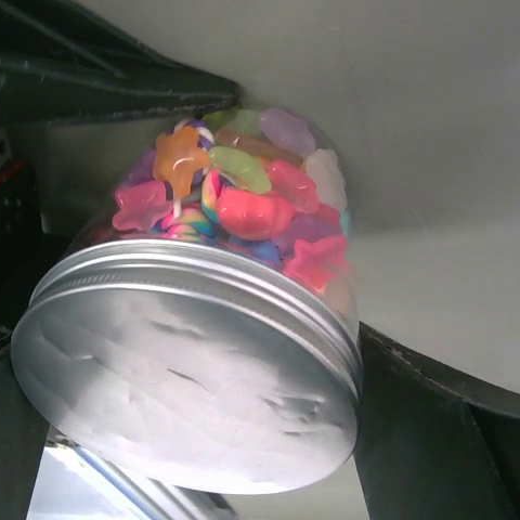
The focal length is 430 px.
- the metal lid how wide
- Approximately 74 mm.
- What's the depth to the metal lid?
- 84 mm.
